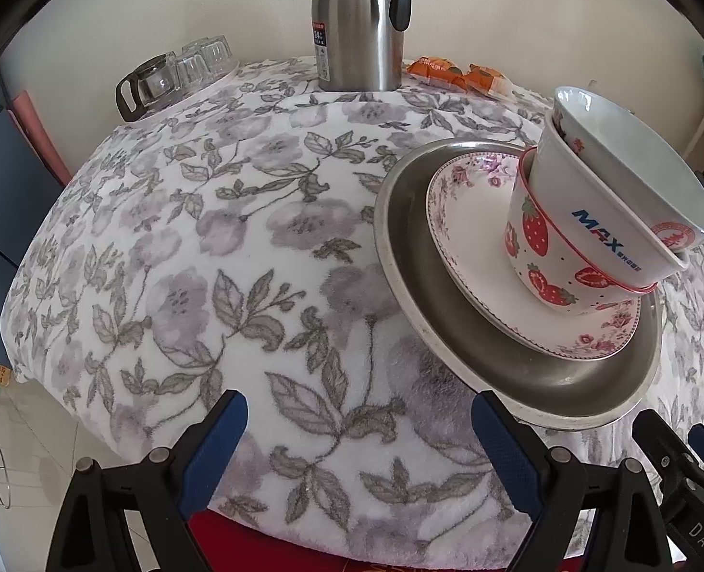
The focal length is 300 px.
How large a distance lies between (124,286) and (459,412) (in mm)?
309

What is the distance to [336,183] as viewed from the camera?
26.7 cm

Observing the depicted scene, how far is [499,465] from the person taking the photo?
3.02 inches

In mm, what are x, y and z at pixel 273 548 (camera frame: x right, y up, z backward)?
(-52, -164, -126)

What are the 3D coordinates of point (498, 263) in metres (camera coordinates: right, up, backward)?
(0.102, 0.017, -0.189)

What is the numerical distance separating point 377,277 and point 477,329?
8.7 cm

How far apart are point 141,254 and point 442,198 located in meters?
0.281

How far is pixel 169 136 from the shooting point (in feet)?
1.167

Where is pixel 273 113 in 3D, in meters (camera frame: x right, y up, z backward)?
(-0.106, 0.236, -0.341)

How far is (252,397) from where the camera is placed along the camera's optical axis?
0.177 metres

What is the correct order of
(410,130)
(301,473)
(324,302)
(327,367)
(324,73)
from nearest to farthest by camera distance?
(301,473)
(327,367)
(324,302)
(410,130)
(324,73)

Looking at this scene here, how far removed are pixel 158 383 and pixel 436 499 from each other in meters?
0.212

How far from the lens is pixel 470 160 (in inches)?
8.12

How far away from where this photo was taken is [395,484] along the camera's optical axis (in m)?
0.147

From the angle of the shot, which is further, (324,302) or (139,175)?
(139,175)

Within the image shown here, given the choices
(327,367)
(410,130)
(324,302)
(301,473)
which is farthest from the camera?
(410,130)

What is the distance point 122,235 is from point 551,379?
419 millimetres

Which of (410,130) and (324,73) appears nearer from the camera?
(410,130)

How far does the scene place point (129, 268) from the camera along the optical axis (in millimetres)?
235

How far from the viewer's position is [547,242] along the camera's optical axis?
0.122m

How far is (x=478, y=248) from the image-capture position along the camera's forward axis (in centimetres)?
19.3

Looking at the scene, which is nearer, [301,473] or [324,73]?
[301,473]

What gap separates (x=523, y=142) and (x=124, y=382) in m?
0.505
